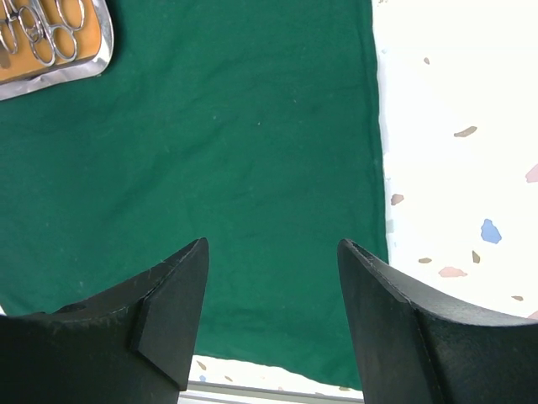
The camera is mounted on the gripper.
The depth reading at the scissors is 28.1 centimeters.
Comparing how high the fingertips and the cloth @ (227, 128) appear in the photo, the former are lower.
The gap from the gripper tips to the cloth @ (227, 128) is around 15.2 centimeters.
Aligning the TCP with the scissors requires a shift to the left.
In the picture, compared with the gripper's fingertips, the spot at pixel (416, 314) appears lower.
